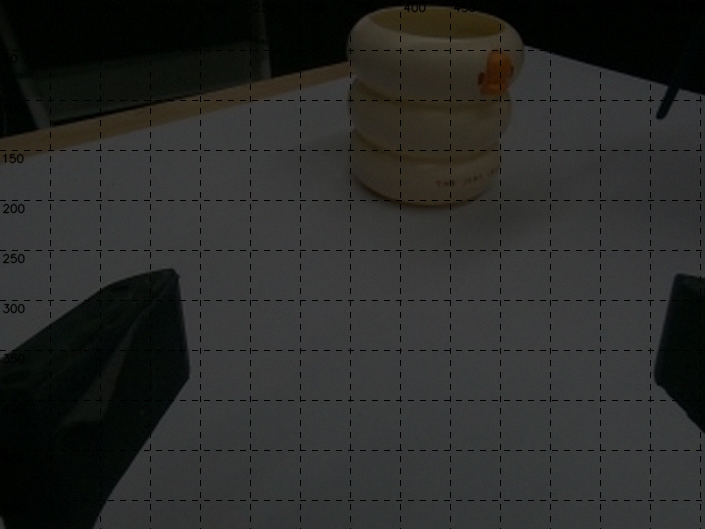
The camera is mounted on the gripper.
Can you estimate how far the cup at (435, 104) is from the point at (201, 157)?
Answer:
18.3 centimetres.
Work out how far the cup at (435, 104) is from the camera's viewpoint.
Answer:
26.0 centimetres.
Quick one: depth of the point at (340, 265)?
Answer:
25.8 centimetres.
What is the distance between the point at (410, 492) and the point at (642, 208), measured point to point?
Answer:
25.5 centimetres.
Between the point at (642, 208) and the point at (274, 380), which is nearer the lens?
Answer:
The point at (274, 380).
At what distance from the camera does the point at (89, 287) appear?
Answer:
24.1 centimetres.
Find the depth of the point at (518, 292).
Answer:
24.4 centimetres.
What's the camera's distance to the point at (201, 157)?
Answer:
35.6 centimetres.
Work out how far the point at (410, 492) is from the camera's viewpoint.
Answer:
16.2 centimetres.
